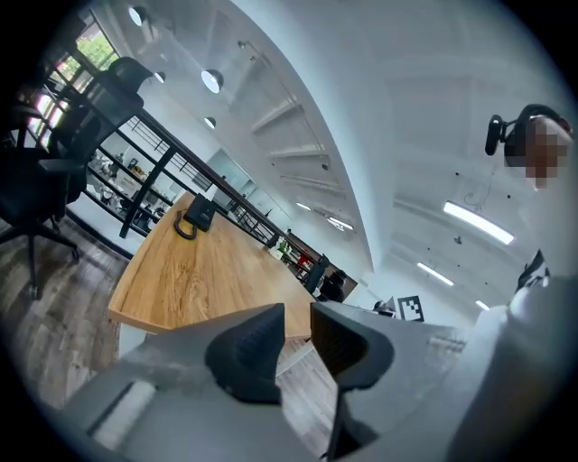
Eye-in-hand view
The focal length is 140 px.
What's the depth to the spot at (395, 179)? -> About 246 centimetres
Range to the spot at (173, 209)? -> About 44 centimetres
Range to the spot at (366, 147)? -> About 166 centimetres
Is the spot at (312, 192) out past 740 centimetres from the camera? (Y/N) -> N
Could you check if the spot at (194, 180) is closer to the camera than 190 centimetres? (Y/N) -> N
